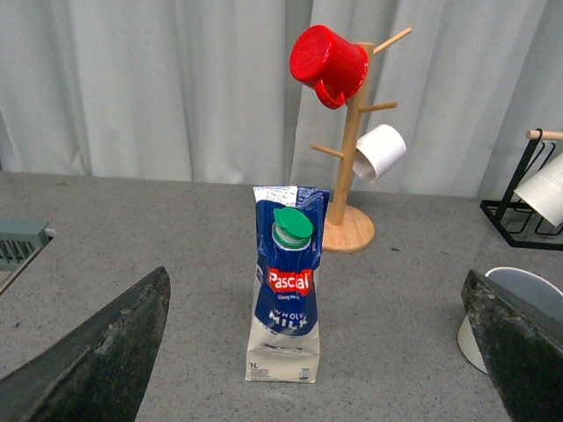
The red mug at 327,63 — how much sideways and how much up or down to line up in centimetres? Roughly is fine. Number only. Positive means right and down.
+4, -2

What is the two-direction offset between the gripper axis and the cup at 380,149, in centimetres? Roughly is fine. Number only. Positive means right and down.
+13, +10

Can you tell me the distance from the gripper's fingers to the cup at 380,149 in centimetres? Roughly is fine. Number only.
45

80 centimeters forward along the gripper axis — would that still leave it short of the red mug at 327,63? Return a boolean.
False

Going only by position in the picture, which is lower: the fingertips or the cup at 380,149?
The fingertips

